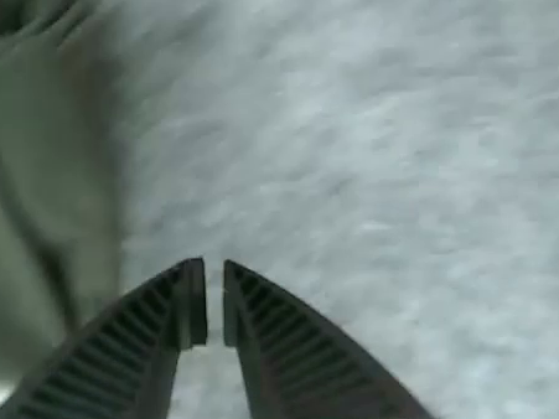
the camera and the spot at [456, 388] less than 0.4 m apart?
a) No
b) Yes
b)
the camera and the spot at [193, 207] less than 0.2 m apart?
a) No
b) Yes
b)
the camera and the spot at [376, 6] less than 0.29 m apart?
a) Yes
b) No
a)
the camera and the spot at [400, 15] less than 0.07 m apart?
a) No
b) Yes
a)
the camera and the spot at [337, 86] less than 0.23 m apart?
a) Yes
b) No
a)
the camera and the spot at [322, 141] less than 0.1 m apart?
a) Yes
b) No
b)
